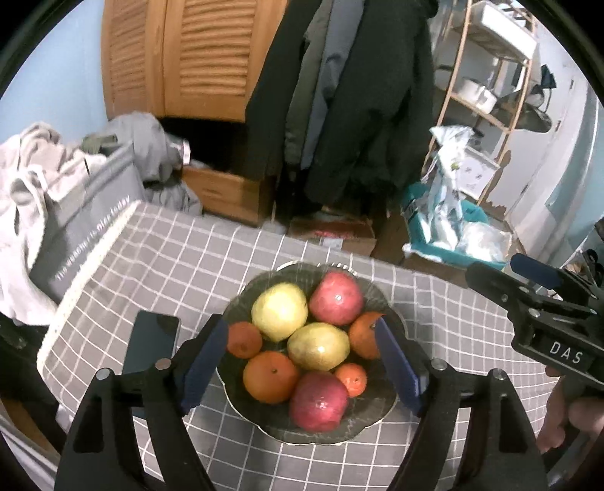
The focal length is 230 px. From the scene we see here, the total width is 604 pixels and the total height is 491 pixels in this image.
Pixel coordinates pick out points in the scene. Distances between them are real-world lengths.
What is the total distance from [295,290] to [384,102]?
16.45 inches

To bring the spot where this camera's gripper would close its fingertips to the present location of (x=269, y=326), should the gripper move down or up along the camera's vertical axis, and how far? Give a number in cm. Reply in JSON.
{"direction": "down", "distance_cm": 5.2}

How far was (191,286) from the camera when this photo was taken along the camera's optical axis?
0.331 m

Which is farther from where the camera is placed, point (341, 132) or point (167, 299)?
point (341, 132)

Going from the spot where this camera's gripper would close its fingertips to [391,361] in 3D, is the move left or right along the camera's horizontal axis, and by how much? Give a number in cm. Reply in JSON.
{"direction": "right", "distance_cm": 3.9}

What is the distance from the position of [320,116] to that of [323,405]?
1.698 ft

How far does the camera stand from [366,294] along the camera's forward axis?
0.326m

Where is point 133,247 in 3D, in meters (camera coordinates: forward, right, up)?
(0.335, -0.296, 0.013)

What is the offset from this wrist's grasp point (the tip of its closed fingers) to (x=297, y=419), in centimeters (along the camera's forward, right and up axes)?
(6.8, -0.3, -13.6)

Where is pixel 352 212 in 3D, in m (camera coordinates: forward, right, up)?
(0.876, 0.202, 0.165)

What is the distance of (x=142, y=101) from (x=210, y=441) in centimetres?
95.4

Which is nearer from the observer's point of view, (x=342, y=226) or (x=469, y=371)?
(x=469, y=371)

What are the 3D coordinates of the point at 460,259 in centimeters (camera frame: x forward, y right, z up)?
(50.4, 41.9, -1.2)

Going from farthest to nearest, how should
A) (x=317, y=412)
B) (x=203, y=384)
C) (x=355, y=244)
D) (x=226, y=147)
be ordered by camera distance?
(x=226, y=147) → (x=355, y=244) → (x=317, y=412) → (x=203, y=384)

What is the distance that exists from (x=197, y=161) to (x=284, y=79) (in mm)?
522

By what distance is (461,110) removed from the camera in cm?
68.1

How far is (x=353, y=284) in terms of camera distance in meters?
0.293

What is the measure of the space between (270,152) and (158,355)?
0.504 m

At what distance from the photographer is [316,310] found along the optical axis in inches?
11.18

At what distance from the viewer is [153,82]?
19.13 inches

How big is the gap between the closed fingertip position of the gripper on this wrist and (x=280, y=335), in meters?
0.156

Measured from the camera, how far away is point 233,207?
0.830 meters

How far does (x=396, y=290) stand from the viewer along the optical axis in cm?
36.3

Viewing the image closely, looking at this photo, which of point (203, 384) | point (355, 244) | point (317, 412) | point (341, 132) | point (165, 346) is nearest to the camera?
point (203, 384)

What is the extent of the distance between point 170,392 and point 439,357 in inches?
14.52

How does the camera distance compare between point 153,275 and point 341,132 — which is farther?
point 341,132

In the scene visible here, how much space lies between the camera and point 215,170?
75.6 centimetres
